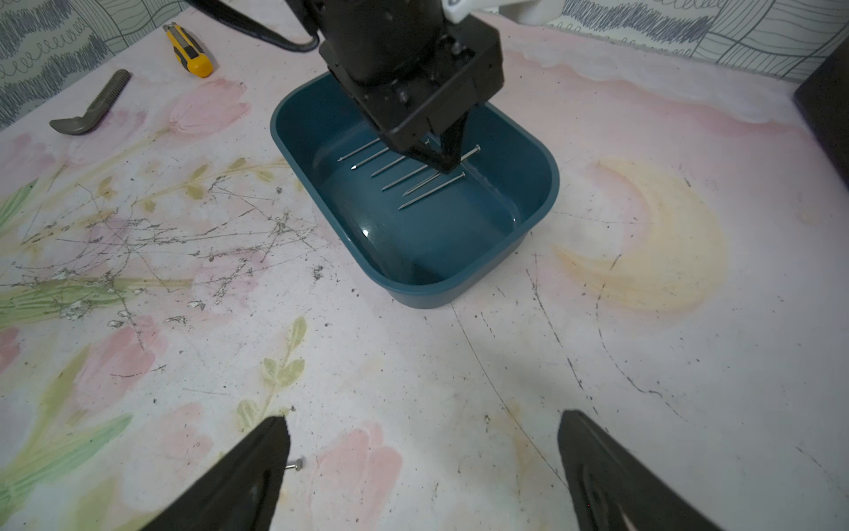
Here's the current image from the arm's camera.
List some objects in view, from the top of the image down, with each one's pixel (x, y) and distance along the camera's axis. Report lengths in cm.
1. yellow utility knife: [192, 57], 42.1 cm
2. gray hook-shaped tool: [107, 97], 41.4 cm
3. blue plastic tray: [426, 247], 27.8 cm

